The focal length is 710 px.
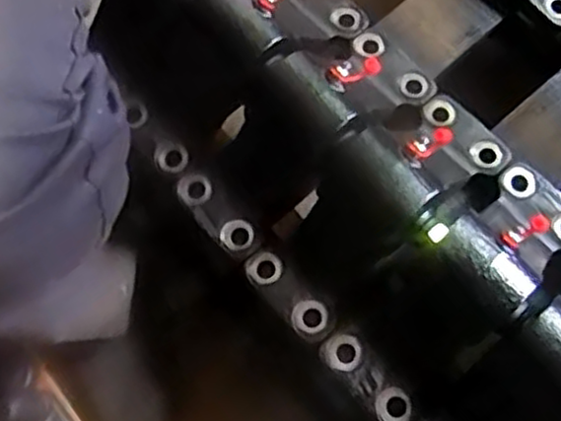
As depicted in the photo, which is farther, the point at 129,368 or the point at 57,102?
the point at 129,368

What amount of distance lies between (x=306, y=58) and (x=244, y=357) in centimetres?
27.0

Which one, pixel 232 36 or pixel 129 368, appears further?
pixel 129 368

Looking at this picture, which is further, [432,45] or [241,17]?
[432,45]

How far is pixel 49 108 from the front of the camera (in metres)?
0.28

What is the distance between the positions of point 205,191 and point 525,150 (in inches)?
10.15

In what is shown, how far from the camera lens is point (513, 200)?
0.54 m

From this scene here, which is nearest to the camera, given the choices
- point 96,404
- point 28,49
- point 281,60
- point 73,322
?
point 28,49

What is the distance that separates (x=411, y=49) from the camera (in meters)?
0.60

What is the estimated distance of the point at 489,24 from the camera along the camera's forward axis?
60.9cm

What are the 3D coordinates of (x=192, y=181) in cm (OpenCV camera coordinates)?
(-6.8, -2.2, 55.2)

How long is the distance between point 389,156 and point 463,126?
0.343ft

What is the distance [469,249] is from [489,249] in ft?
0.05

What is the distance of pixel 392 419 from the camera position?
48.9 cm

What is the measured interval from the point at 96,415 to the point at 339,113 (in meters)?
0.31

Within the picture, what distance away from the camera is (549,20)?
0.61m

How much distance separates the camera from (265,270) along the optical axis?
1.741 ft

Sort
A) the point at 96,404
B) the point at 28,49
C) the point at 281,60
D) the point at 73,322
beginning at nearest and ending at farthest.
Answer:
the point at 28,49
the point at 73,322
the point at 281,60
the point at 96,404

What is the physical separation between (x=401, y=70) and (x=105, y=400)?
366 mm

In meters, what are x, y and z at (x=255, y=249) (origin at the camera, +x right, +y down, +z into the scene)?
(-0.019, 0.030, 0.538)

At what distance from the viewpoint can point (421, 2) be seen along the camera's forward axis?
2.062 ft

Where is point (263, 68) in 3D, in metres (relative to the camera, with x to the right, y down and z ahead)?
(-0.013, -0.107, 0.533)

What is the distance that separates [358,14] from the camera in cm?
59.5
